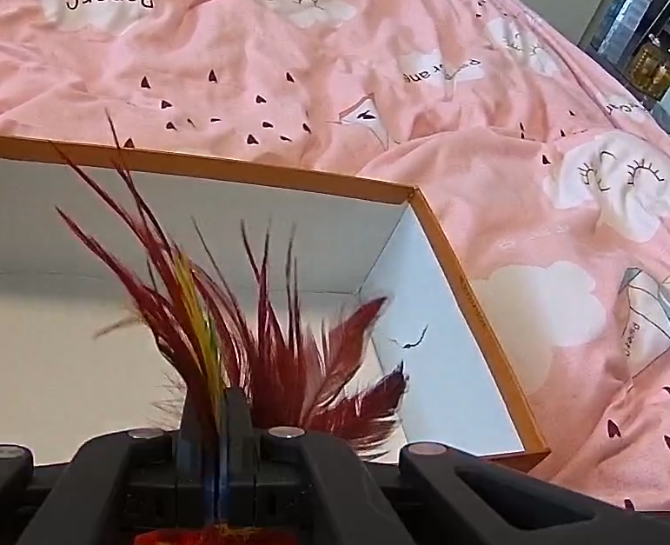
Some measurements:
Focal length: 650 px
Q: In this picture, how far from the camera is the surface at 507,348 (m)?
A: 0.453 m
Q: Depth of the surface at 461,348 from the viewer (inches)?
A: 16.0 in
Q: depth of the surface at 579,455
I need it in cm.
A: 40.1 cm
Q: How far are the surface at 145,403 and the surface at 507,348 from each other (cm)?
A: 25.1 cm
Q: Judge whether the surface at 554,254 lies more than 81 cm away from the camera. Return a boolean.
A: False
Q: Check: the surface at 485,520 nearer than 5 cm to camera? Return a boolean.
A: False
